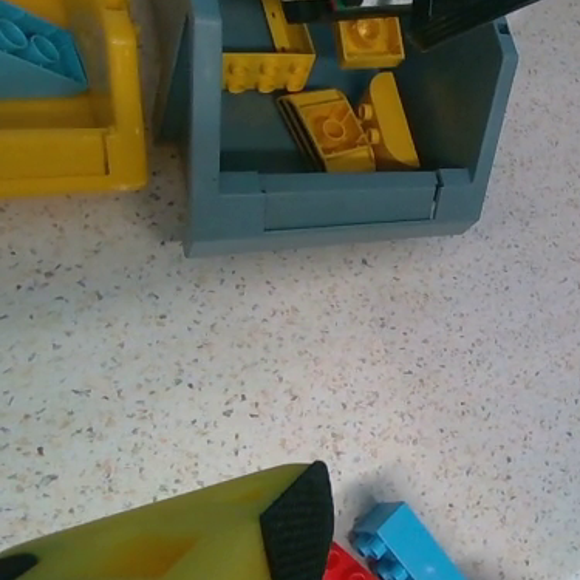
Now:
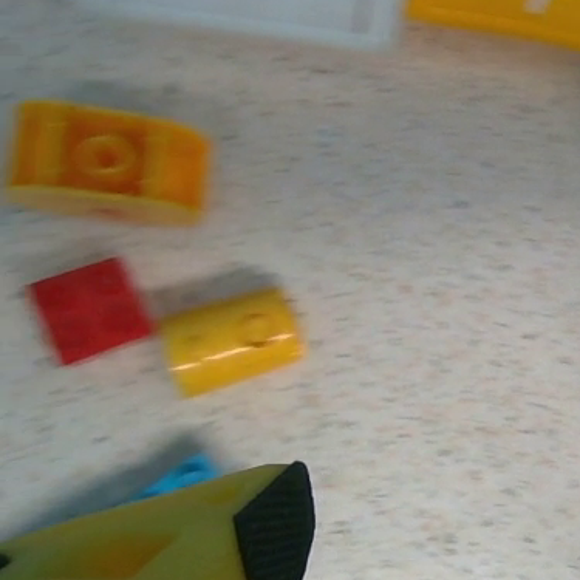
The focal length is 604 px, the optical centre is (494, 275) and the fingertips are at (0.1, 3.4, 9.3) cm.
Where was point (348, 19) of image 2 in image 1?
out of view
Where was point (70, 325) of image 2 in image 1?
out of view
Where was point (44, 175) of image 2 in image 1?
out of view
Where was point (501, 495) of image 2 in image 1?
out of view
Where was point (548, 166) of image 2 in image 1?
[95, 331]
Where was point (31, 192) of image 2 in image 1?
out of view
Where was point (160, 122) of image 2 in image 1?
out of view
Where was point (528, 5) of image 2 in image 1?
out of view
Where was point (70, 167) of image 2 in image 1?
out of view
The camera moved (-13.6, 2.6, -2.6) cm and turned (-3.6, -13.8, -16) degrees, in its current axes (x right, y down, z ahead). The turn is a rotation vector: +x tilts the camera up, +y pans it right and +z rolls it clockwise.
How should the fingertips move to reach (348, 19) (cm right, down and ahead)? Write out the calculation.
In image 1: out of view, so can't triangulate
Depth by eye ≈ 25.1 cm
Right of the camera ≈ -6.1 cm
Down from the camera ≈ -10.8 cm
From the fingertips = (right, down, depth) - fingertips = (-6.1, -10.8, 25.1) - (0.1, 3.4, 9.3) = (-6.2, -14.2, 15.8) cm
Between the fingers? no
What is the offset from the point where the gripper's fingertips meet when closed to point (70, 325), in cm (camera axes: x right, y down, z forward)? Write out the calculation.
In image 1: out of view, so can't triangulate
Depth by eye ≈ 21.1 cm
Right of the camera ≈ -15.0 cm
Down from the camera ≈ 1.8 cm
From the fingertips = (right, down, depth) - fingertips = (-15.0, 1.8, 21.1) - (0.1, 3.4, 9.3) = (-15.1, -1.6, 11.8) cm
Between the fingers? no
